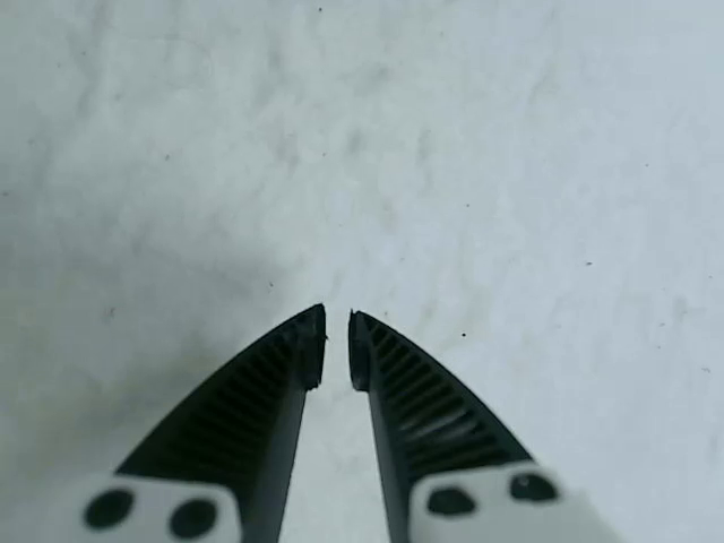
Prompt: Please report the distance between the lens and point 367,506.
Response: 152 mm

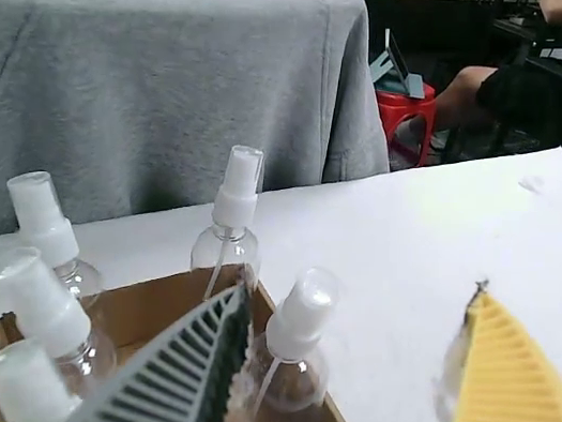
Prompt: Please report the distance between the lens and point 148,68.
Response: 385 mm

